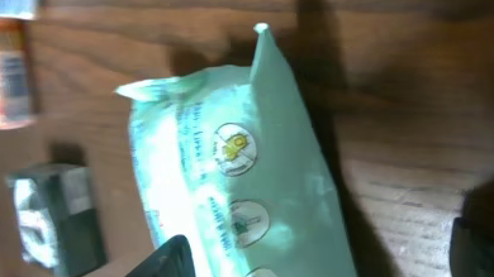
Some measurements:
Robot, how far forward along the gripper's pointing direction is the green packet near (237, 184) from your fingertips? Roughly 1.1cm ahead of the tips.
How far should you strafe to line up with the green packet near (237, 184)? About 1.7cm to the left, I think.
